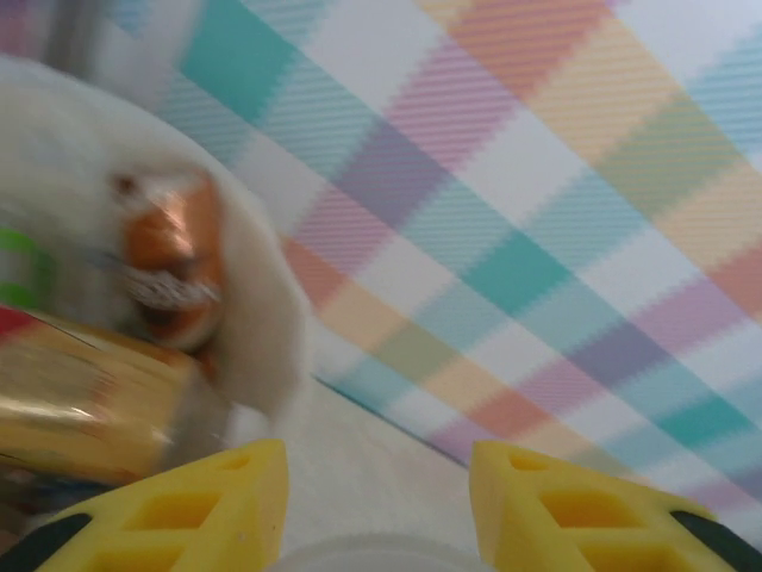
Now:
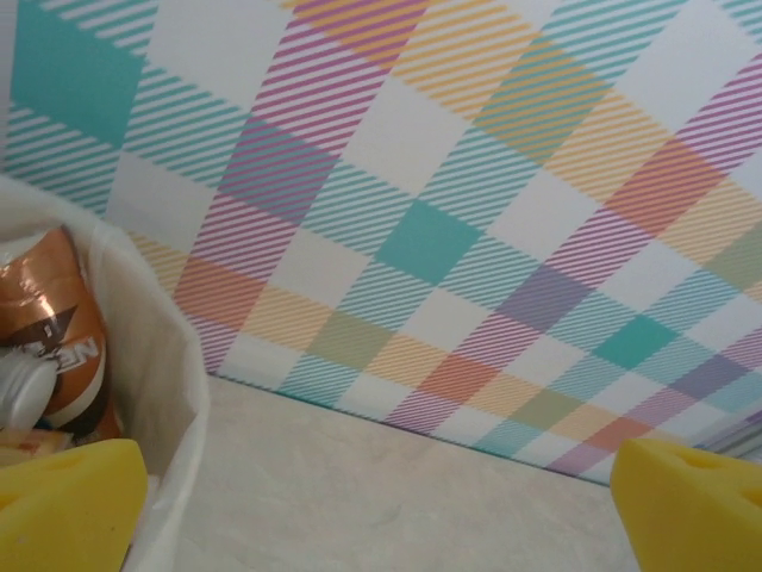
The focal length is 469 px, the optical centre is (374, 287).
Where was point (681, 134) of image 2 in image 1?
out of view
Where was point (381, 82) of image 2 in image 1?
[513, 114]
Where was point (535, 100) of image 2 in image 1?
[661, 159]
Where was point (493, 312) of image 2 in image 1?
[565, 361]
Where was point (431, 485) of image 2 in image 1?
[461, 520]
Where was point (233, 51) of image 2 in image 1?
[384, 62]
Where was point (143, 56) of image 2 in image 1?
[304, 53]
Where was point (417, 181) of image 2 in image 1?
[523, 214]
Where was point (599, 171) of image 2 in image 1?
[711, 241]
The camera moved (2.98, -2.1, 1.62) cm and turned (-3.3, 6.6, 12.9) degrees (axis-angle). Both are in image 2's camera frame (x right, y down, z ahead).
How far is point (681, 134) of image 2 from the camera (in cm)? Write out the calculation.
In image 1: out of view, so can't triangulate
Depth by eye ≈ 43.7 cm
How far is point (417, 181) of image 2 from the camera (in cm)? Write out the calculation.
In image 1: (523, 214)
Lens distortion: small
Corrected for the turn = (523, 214) rotated by (3.3, -6.6, -12.9) degrees = (445, 163)
Shift in x = 445 − 417 = 28 px
Pixels from centre = 445 − 374 = 71 px
Depth = (focal length × move right − pixels from centre × move ahead) ÷ shift = (469 × 2.98 − 71 × 1.62) ÷ 28 = (1397.62 − 115.02) ÷ 28 = 1282.6 ÷ 28 = 45.8 cm
